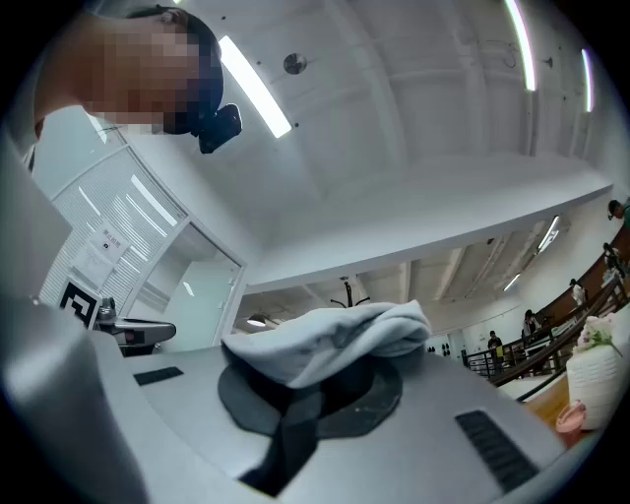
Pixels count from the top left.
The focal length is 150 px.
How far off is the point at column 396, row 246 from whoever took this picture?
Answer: Approx. 133.6 cm.
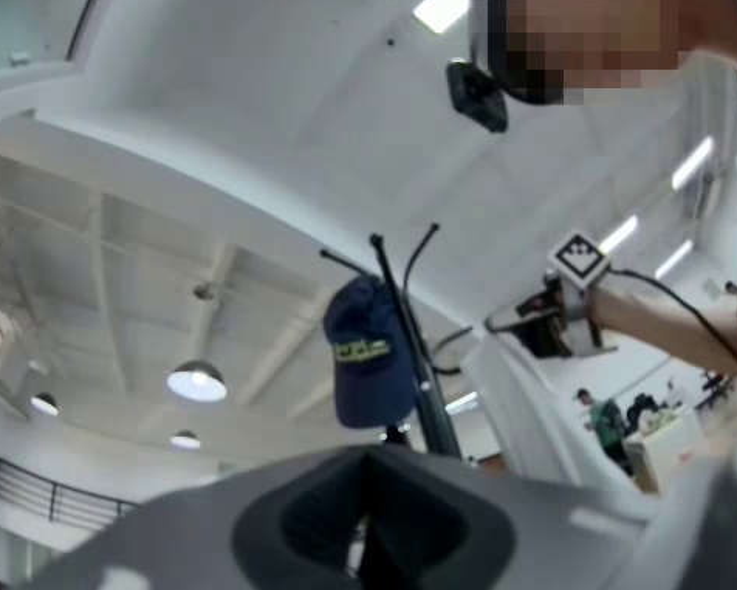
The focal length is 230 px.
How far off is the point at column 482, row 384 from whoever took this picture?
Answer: Approx. 29.6 cm.
